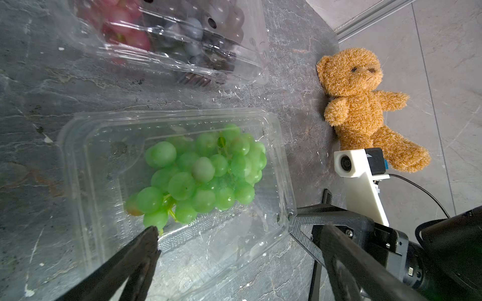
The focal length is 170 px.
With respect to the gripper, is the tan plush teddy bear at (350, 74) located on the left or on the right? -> To center on the tan plush teddy bear, the arm must translate right.
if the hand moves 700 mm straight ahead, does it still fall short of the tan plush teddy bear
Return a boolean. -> false
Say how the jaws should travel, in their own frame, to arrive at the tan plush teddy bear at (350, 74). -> The TCP reaches the tan plush teddy bear at (350, 74) after a tool-frame translation of 245 mm to the right, 48 mm up and 337 mm forward.
